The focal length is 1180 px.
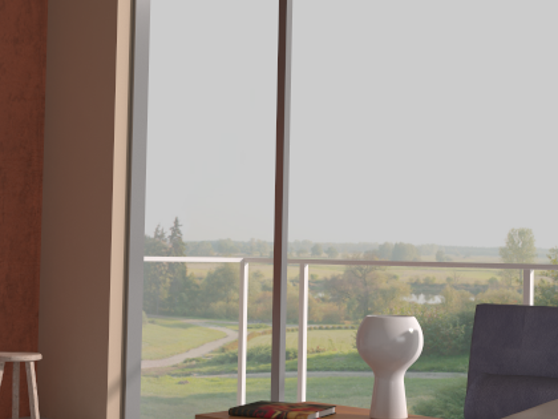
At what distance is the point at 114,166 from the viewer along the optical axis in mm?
5677

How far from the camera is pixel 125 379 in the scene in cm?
568

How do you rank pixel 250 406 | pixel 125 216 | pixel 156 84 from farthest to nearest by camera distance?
1. pixel 156 84
2. pixel 125 216
3. pixel 250 406

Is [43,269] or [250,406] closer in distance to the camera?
[250,406]

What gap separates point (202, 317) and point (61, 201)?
659 inches

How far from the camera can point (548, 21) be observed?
77.0 ft

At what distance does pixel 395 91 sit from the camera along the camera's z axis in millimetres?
23098

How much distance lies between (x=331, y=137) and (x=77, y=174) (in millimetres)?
17229

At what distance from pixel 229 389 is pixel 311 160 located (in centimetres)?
466

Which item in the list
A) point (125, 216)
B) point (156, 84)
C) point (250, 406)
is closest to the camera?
point (250, 406)

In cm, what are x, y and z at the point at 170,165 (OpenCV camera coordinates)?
(-205, -84, 2259)

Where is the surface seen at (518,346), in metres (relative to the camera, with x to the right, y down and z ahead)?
(0.75, 0.43, 3.64)

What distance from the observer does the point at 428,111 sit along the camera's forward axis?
912 inches

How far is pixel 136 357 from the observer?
225 inches

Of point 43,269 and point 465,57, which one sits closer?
point 43,269

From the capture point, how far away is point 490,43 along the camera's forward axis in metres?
23.3

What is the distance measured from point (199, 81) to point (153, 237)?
10.2 ft

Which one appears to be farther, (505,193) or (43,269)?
(505,193)

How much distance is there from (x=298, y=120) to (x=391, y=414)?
19.2 meters

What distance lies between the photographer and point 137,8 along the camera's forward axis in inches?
226

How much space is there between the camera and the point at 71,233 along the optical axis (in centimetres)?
589

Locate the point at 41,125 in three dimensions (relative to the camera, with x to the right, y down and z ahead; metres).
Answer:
(-1.20, -0.43, 6.08)

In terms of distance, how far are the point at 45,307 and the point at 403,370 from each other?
8.70ft
